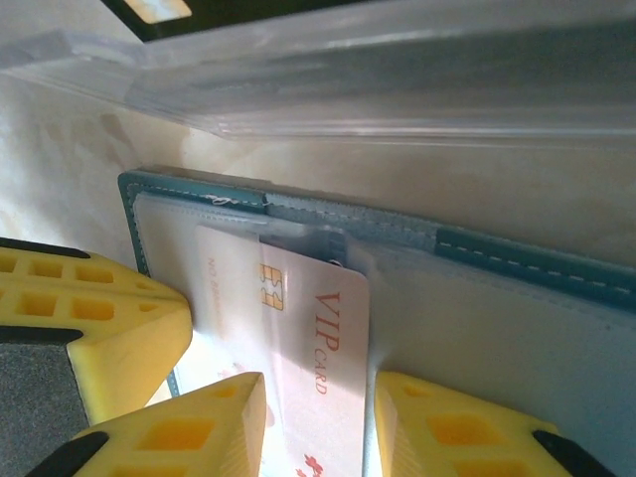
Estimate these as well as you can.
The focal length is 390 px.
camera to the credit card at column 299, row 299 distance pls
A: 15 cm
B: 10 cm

B

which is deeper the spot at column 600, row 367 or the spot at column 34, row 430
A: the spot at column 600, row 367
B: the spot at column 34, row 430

B

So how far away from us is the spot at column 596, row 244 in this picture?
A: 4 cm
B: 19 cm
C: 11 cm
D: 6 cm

D

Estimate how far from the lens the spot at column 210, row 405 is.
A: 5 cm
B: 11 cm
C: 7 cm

C

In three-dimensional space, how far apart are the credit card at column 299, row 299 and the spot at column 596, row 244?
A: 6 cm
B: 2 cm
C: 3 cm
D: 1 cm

A

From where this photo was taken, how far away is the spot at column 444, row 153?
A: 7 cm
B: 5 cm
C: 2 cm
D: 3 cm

A

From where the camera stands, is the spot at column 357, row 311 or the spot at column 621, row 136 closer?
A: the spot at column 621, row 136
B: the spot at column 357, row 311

A

